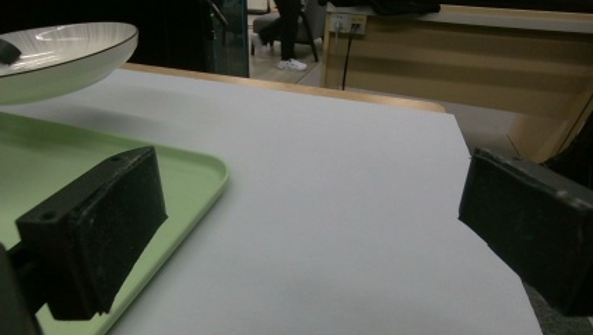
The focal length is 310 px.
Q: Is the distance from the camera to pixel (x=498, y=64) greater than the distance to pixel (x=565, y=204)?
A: yep
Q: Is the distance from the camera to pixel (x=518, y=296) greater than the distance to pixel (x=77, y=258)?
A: yep
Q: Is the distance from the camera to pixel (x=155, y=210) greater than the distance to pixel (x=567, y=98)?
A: nope
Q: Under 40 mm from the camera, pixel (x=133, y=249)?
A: nope
